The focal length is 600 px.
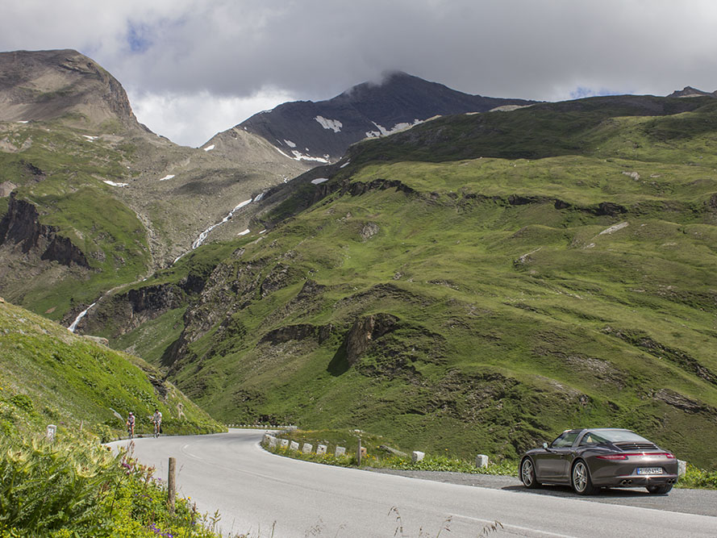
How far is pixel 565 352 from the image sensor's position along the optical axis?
72.7 metres

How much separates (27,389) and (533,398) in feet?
158

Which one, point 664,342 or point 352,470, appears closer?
point 352,470

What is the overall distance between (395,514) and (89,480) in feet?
24.4

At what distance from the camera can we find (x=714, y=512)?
12220 millimetres

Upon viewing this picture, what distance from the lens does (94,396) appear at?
4041 cm

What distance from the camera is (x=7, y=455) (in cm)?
692

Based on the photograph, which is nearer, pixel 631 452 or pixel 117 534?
pixel 117 534

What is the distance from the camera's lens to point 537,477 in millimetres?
17562

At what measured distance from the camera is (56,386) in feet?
120

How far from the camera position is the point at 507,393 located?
64.9 m

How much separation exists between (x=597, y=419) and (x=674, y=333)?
85.5ft

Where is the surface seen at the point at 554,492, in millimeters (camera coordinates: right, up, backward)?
(5429, -6187, -16434)

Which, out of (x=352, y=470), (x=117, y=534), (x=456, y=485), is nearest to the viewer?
(x=117, y=534)

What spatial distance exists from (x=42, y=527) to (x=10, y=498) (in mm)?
483

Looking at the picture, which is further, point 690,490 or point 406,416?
point 406,416

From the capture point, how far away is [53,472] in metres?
7.23

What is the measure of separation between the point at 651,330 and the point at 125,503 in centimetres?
8188

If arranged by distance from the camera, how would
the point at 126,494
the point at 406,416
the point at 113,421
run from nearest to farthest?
1. the point at 126,494
2. the point at 113,421
3. the point at 406,416

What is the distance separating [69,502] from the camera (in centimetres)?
719

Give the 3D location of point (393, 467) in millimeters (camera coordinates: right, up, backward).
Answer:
(1600, -8898, -26767)

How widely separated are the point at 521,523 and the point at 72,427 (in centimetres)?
2371

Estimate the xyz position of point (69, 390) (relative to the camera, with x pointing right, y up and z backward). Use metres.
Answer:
(-17.93, -7.58, -37.54)
